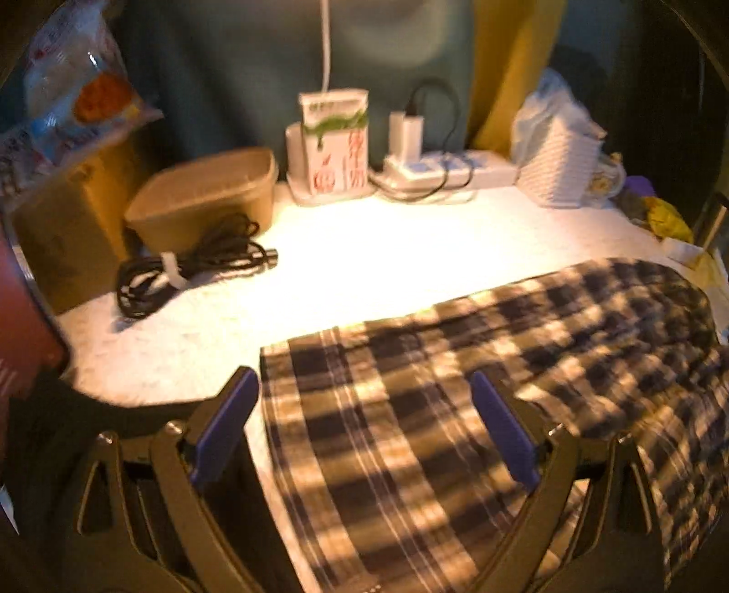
is pixel x=352, y=478 nearer to camera compared to pixel x=566, y=249
Answer in JSON.
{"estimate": true}
How much distance separates the camera from pixel x=361, y=485 (cm)? Answer in JSON.
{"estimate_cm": 11.6}
What's the range from the camera to pixel x=517, y=429 (cm)? Answer in JSON.
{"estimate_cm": 6.7}
depth from camera for pixel x=481, y=245
Measure in cm. Answer in JSON.
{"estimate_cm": 23.9}
12 cm: is pixel x=386, y=92 farther than that from the camera? Answer in JSON.
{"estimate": true}
distance from pixel x=352, y=478 to pixel x=566, y=249 (cm)? Answer in JSON.
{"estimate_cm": 29.9}
